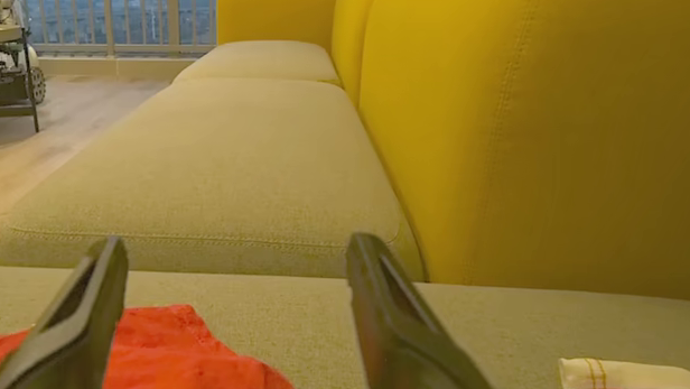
The spot at pixel (427, 37) sits 857 millimetres from the camera.
The straight-line distance between the spot at pixel (460, 209) and the spot at pixel (389, 81) is 511 millimetres.
The distance between the camera and the spot at pixel (389, 81) comes out to 1114 millimetres.
A straight line from the spot at pixel (451, 151) to the spot at pixel (641, 44) would be 202 millimetres long.
The distance between the camera and the spot at pixel (332, 292) comes out to 474 millimetres.
From the viewpoint of this photo, the spot at pixel (561, 175) is 613 millimetres away.
Of the spot at pixel (451, 151) and the spot at pixel (641, 44), the shallower in depth is the spot at pixel (641, 44).
Along the camera's viewing axis, the spot at pixel (460, 209) is 663 millimetres out.
